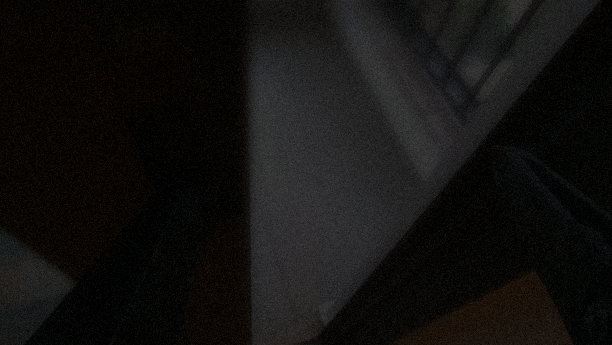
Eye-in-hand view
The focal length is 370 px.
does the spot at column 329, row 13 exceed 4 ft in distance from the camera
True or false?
True.
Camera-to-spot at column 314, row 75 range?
5.5 ft.
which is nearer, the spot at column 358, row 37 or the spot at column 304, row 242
The spot at column 304, row 242.
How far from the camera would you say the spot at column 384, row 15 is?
5.1 ft.
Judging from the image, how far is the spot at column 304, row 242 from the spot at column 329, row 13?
3.8 ft.
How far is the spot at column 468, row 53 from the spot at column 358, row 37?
1.8 ft.
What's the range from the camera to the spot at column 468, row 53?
4.1 ft.
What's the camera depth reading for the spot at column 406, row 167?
4.9 ft.
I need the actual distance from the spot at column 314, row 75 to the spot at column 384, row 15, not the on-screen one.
1.3 ft.
